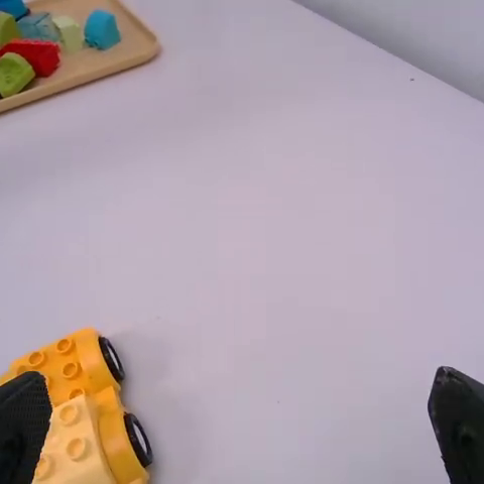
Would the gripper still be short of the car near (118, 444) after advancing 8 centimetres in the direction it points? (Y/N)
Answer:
N
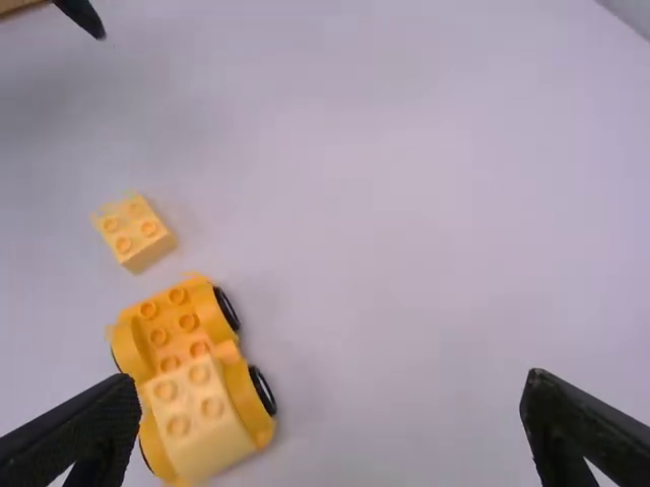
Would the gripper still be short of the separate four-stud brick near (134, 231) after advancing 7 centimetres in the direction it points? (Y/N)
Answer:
Y
